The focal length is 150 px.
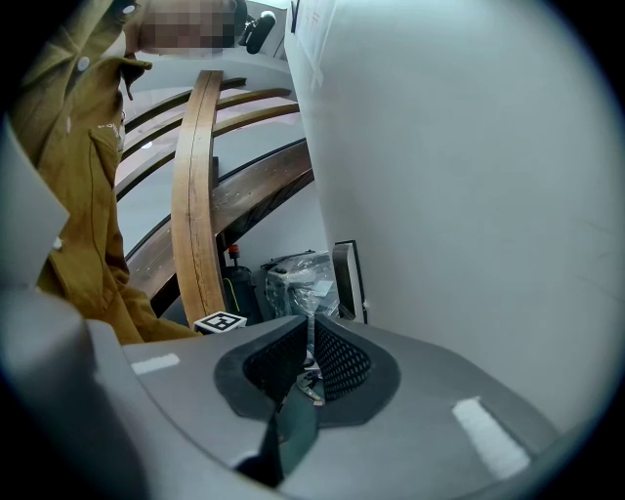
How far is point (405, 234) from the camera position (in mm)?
98

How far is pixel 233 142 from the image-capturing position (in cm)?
184.0

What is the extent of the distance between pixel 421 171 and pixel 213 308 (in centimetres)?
66.6

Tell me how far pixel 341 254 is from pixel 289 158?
0.92 meters

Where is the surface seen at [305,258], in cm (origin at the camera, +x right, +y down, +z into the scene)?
(-5.5, 7.9, 100.0)

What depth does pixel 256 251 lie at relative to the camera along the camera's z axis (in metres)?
1.95

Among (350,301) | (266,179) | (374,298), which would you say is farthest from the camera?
(266,179)

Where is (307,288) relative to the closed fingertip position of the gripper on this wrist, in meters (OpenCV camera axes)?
(-0.029, 0.196, 0.751)

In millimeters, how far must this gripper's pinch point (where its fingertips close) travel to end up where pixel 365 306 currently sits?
105

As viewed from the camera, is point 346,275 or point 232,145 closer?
point 346,275

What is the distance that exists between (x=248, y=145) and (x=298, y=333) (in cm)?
269.5

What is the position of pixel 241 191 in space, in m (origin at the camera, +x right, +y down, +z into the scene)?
(-0.385, -0.296, 0.723)

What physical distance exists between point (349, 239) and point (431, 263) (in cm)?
11.7

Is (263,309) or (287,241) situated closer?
(263,309)

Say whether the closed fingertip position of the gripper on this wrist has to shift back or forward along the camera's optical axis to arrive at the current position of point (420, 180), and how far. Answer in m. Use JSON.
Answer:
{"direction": "back", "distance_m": 0.033}

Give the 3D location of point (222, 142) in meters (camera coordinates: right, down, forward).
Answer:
(-1.385, -1.594, 1.757)

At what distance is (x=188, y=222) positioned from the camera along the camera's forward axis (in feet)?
1.53

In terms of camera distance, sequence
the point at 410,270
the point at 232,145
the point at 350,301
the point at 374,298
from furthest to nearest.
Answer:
the point at 232,145, the point at 350,301, the point at 374,298, the point at 410,270

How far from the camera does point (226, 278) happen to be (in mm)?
1020

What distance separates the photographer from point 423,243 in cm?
8.3

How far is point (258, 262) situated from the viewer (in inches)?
76.69

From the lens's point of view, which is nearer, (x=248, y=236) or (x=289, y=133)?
(x=248, y=236)

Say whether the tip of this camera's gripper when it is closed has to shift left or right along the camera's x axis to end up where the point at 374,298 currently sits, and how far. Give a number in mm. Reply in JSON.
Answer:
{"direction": "right", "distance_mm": 75}

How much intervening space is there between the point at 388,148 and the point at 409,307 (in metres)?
0.12

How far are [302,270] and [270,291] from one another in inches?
15.24

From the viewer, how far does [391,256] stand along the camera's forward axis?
11.7 centimetres

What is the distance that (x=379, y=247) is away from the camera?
0.430ft
